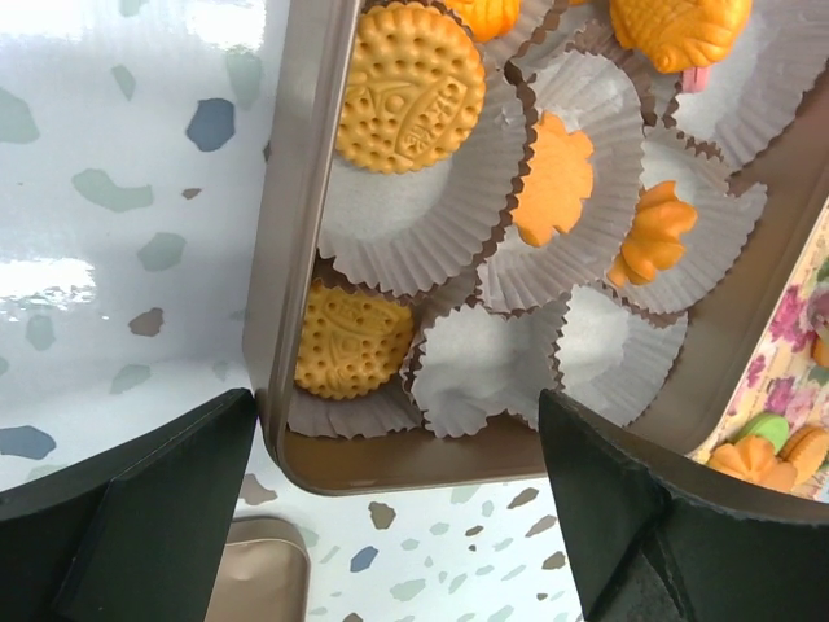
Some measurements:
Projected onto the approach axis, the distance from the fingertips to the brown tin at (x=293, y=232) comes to 6 millimeters.
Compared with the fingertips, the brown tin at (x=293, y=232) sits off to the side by 20 millimeters left.
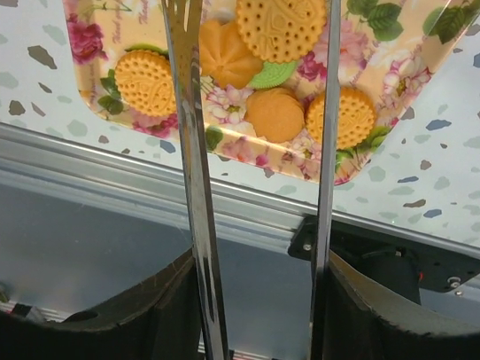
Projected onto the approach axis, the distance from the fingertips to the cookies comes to 111 millimeters.
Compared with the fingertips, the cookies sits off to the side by 11 millimeters right.
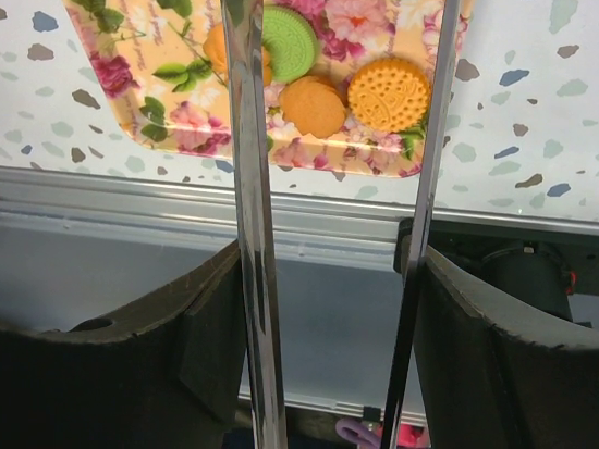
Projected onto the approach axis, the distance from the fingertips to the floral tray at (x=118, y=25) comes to 156 millimeters.
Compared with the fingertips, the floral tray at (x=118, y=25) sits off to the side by 126 millimeters left.
